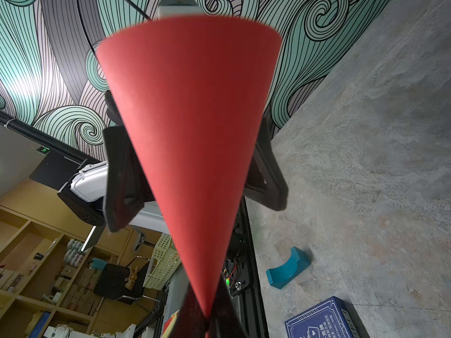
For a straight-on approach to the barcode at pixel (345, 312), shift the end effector eighteen centimetres to the right and seventeen centimetres down.
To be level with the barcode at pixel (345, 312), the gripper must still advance seven centimetres.
